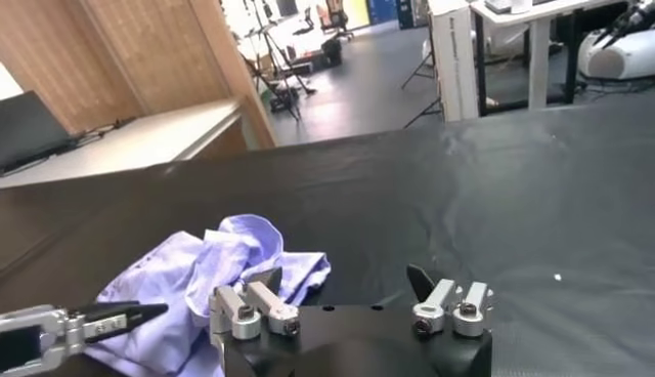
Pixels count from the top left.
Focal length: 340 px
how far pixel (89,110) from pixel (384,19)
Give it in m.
5.954

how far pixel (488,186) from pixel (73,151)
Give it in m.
1.608

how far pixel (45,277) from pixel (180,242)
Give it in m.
0.361

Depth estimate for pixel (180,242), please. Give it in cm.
43.1

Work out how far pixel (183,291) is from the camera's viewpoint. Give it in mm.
359

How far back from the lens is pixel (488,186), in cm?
44.8

